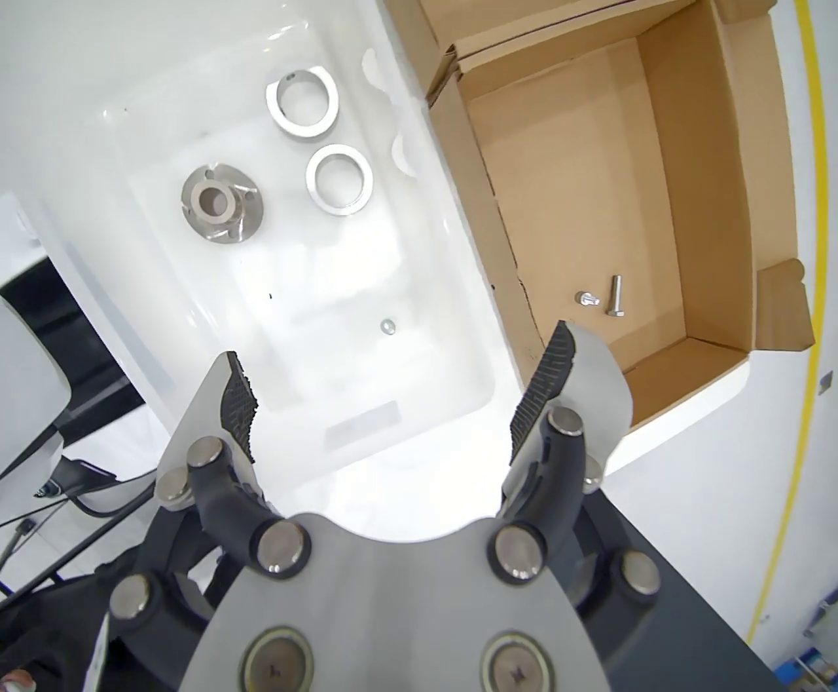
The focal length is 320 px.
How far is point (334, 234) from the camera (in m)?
0.253
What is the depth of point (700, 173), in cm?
25.2
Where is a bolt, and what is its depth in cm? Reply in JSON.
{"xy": [615, 310], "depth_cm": 30.3}
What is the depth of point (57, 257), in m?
0.159
